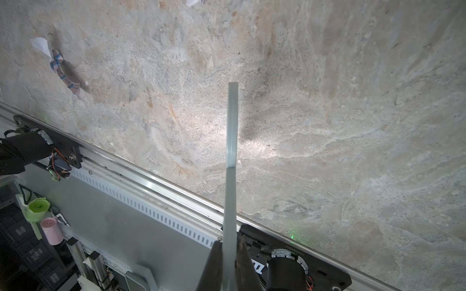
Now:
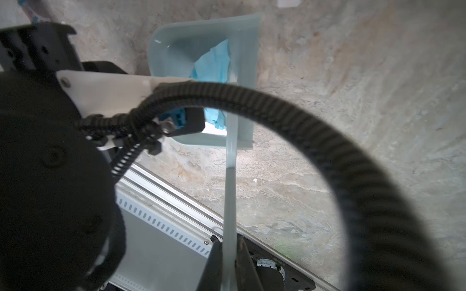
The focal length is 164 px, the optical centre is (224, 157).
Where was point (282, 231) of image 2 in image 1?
[286, 212]
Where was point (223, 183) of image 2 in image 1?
[215, 172]
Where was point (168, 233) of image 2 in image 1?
[187, 234]
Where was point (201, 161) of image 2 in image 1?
[191, 156]
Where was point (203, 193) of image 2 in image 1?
[202, 187]
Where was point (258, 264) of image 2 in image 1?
[273, 255]
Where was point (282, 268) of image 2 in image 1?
[300, 257]
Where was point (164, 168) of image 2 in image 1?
[167, 170]
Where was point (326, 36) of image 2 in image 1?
[242, 11]
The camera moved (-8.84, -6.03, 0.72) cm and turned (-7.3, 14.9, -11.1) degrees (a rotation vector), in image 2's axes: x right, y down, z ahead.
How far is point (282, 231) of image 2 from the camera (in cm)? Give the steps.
Same point in image 1: (286, 212)
Lens distortion: small, but non-square pixels can throw off triangulation
Depth by eye ≈ 28.6 cm
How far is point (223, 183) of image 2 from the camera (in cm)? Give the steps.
Same point in image 1: (215, 172)
Lens distortion: small
Without the rotation = (215, 172) rotated by (7.3, -14.9, 11.1) degrees = (170, 145)
Parallax in x = 170 - 223 = -53 px
Pixels from centre = 170 - 224 = -54 px
Depth = (focal length · move right - pixels from centre · move ahead) / parallax = (164 · (-8.84) - (-54) · 0.72) / (-53) = (-1449.76 - (-38.88)) / (-53) = -1410.88 / (-53) = 26.6 cm
